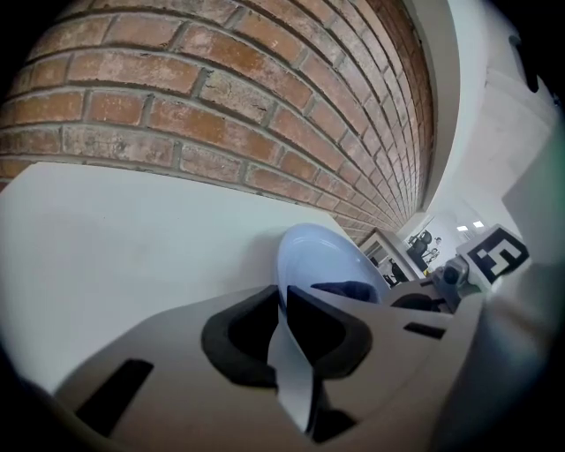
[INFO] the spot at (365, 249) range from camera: 1065 millimetres
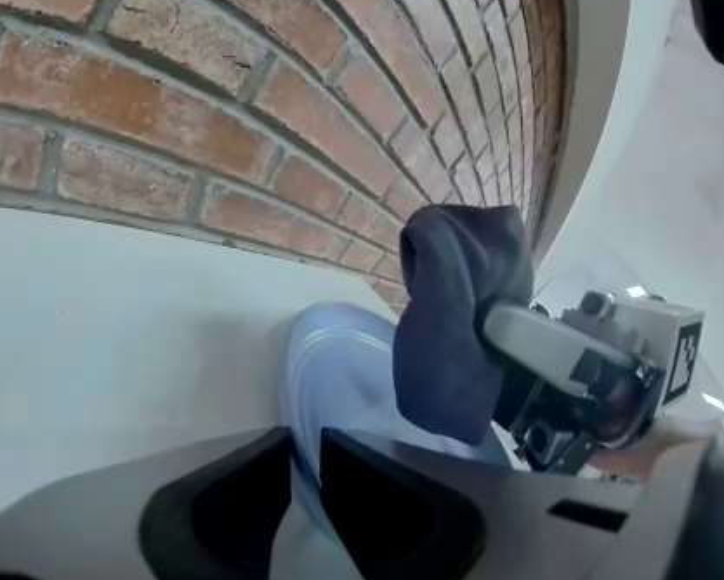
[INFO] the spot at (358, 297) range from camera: 424 millimetres
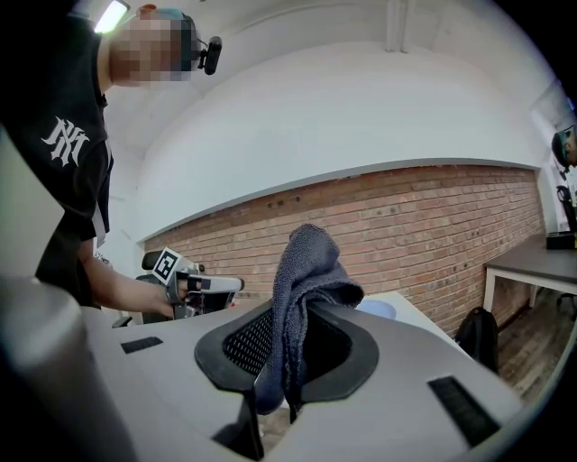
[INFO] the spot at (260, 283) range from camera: 870 millimetres
